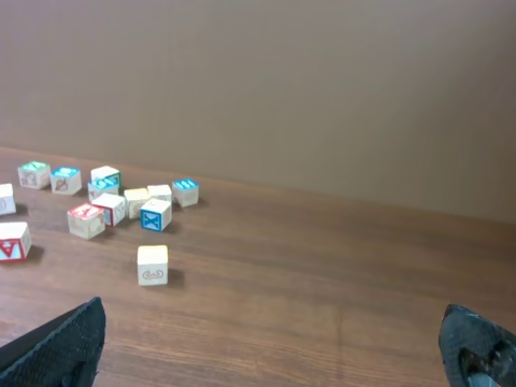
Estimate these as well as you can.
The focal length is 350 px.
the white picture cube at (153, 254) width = 2.9 cm
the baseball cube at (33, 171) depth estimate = 50.9 cm
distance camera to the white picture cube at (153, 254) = 36.8 cm
